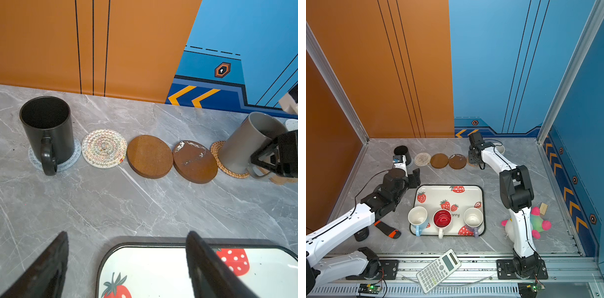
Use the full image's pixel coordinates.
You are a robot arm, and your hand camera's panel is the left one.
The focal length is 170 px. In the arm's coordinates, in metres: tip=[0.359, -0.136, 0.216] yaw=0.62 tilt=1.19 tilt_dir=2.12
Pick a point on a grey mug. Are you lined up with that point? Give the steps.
Grey mug: pixel (243, 144)
Spot straight below the gripper: (102, 278)
Offset right in the image ≈ 0.268 m
Offset up in the image ≈ 0.204 m
Image right, in the arm's axes = (cos(yaw), sin(yaw)) = (cos(0.62), sin(0.62)) = (0.814, 0.581)
Image up, in the arm's axes = (-sin(yaw), cos(yaw)) = (-0.581, 0.814)
Move = offset right × image right + offset up × image up = 0.268 × (0.814, 0.581) + 0.204 × (-0.581, 0.814) = (0.100, 0.322) m
Target = tip + move = (0.359, -0.136) + (0.100, 0.322) = (0.459, 0.186) m
Length of the move = √(0.100² + 0.322²) = 0.337 m
Lined up (within 0.02 m)? 0.337 ≥ 0.02, so no
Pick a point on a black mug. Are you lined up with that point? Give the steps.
Black mug: pixel (47, 129)
Spot straight below the gripper: (102, 278)
Offset right in the image ≈ -0.108 m
Offset up in the image ≈ 0.172 m
Image right, in the arm's axes = (cos(yaw), sin(yaw)) = (cos(0.62), sin(0.62)) = (0.814, 0.581)
Image up, in the arm's axes = (-sin(yaw), cos(yaw)) = (-0.581, 0.814)
Move = offset right × image right + offset up × image up = -0.108 × (0.814, 0.581) + 0.172 × (-0.581, 0.814) = (-0.188, 0.077) m
Target = tip + move = (0.359, -0.136) + (-0.188, 0.077) = (0.171, -0.059) m
Length of the move = √((-0.188)² + 0.077²) = 0.203 m
Lined up (within 0.02 m)? 0.203 ≥ 0.02, so no
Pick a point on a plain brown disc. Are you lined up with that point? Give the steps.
Plain brown disc: pixel (149, 156)
Spot straight below the gripper: (102, 278)
Offset right in the image ≈ 0.087 m
Offset up in the image ≈ 0.210 m
Image right, in the arm's axes = (cos(yaw), sin(yaw)) = (cos(0.62), sin(0.62)) = (0.814, 0.581)
Image up, in the arm's axes = (-sin(yaw), cos(yaw)) = (-0.581, 0.814)
Move = offset right × image right + offset up × image up = 0.087 × (0.814, 0.581) + 0.210 × (-0.581, 0.814) = (-0.051, 0.221) m
Target = tip + move = (0.359, -0.136) + (-0.051, 0.221) = (0.308, 0.085) m
Length of the move = √((-0.051)² + 0.221²) = 0.227 m
Lined up (within 0.02 m)? 0.227 ≥ 0.02, so no
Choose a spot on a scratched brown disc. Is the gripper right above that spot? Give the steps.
Scratched brown disc: pixel (194, 161)
Spot straight below the gripper: (102, 278)
Offset right in the image ≈ 0.198 m
Offset up in the image ≈ 0.208 m
Image right, in the arm's axes = (cos(yaw), sin(yaw)) = (cos(0.62), sin(0.62)) = (0.814, 0.581)
Image up, in the arm's axes = (-sin(yaw), cos(yaw)) = (-0.581, 0.814)
Move = offset right × image right + offset up × image up = 0.198 × (0.814, 0.581) + 0.208 × (-0.581, 0.814) = (0.040, 0.284) m
Target = tip + move = (0.359, -0.136) + (0.040, 0.284) = (0.399, 0.148) m
Length of the move = √(0.040² + 0.284²) = 0.287 m
Lined up (within 0.02 m)? 0.287 ≥ 0.02, so no
